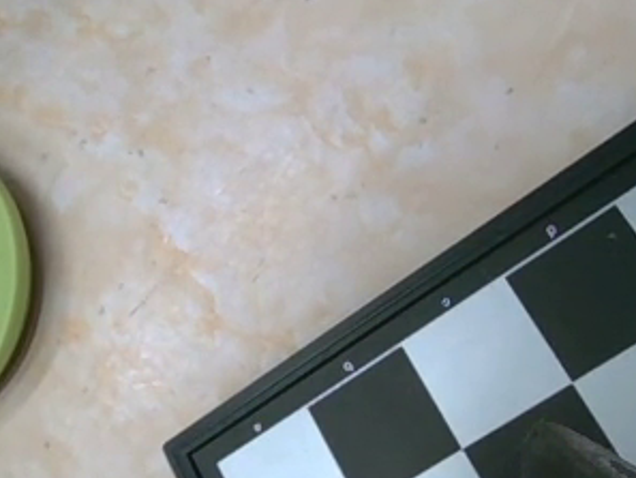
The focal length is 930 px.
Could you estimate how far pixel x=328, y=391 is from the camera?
28 centimetres
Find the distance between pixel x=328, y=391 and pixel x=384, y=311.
3 centimetres
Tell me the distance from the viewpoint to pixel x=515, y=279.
27 centimetres
